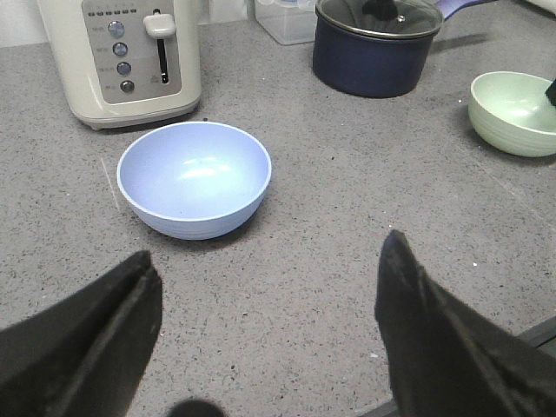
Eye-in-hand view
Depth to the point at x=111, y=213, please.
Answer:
The point at x=111, y=213 sits about 40.7 cm away.
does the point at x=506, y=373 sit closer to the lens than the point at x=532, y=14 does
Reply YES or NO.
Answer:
YES.
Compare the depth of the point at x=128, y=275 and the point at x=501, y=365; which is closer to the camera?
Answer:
The point at x=501, y=365, I think.
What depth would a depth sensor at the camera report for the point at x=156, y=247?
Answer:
Close to 38.1 cm.
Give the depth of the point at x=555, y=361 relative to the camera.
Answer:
It's about 7.1 cm away.
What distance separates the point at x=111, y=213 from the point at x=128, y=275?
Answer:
approx 33.7 cm
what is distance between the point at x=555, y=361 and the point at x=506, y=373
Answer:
They're about 1.3 cm apart.
